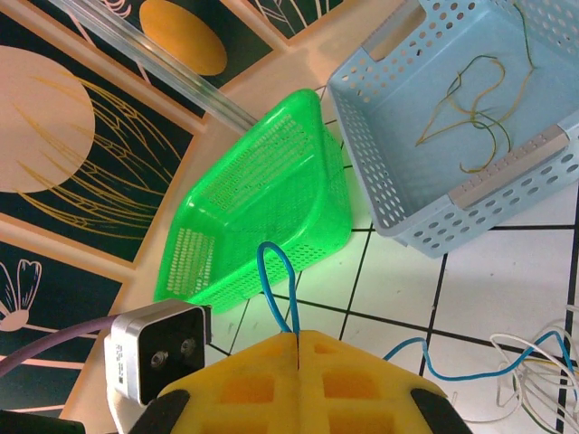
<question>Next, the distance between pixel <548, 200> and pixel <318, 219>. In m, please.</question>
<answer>roughly 0.201m</answer>
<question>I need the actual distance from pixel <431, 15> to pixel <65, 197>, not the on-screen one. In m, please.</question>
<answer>About 0.656m.</answer>
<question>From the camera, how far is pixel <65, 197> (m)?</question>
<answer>Maybe 0.649m.</answer>
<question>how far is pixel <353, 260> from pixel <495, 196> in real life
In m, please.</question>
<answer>My estimate is 0.182m.</answer>
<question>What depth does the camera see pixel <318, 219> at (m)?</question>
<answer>The depth is 0.374m.</answer>
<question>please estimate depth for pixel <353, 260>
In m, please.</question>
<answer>Its depth is about 0.424m.</answer>
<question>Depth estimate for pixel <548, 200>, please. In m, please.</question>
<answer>The camera is 0.291m from pixel <548, 200>.</answer>
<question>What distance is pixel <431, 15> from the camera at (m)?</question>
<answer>Roughly 0.433m.</answer>
